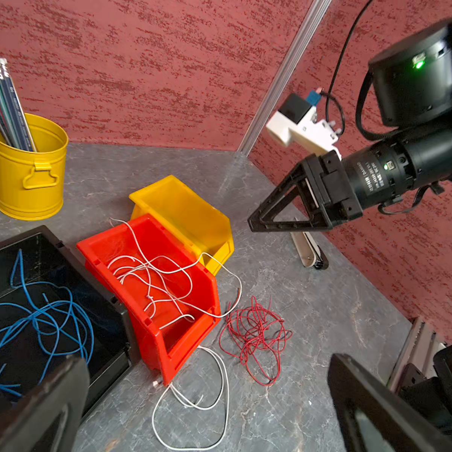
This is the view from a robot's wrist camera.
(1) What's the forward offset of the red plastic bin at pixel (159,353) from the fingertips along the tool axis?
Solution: 12.2 cm
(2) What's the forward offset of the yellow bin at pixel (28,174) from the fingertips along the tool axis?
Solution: 26.6 cm
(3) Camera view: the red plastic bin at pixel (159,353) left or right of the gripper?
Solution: left
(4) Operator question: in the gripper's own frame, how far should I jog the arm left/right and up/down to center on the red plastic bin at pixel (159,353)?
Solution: 5.2 cm left, 15.1 cm down
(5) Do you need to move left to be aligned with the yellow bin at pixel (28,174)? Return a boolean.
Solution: true
